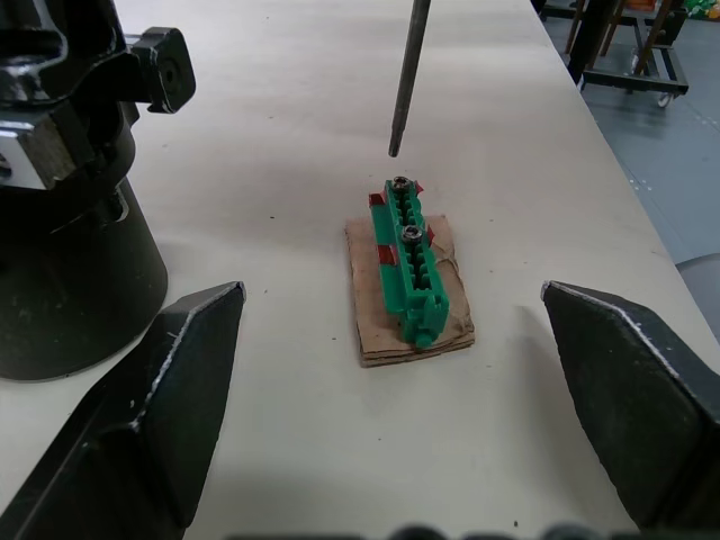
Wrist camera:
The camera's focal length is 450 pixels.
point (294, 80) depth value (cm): 21.3
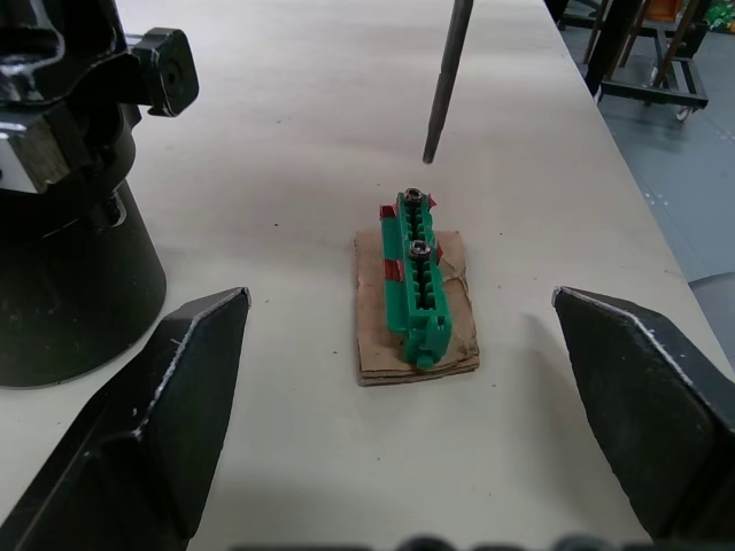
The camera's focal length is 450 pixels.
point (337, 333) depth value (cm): 10.7
